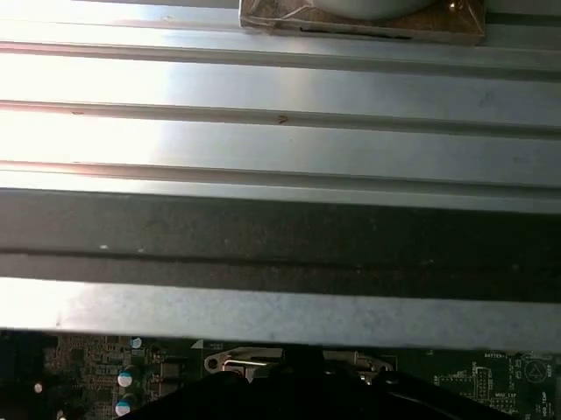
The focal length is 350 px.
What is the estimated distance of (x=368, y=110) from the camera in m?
0.229

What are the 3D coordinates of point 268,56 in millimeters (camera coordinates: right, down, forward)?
(-7, -106, 232)

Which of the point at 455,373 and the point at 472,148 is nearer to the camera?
the point at 455,373

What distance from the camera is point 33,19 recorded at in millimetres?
231

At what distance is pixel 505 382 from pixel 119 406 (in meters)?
0.208

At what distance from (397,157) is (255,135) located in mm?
94

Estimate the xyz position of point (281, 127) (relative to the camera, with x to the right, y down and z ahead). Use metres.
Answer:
(0.002, -0.057, 0.228)

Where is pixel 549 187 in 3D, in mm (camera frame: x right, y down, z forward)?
(177, -17, 225)

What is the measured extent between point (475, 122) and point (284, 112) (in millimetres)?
126

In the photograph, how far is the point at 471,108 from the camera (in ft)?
0.751

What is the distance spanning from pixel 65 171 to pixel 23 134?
0.037 m

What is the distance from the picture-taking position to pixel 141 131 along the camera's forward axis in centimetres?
22.6

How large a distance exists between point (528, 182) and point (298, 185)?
0.492ft

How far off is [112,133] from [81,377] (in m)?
0.147

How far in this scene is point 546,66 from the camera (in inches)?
9.18

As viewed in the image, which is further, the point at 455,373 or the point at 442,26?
the point at 442,26

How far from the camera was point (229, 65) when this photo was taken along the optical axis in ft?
0.757

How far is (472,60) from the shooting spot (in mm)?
231

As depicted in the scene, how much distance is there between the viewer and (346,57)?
23.0cm

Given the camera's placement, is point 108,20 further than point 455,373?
Yes

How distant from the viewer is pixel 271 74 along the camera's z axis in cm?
23.0
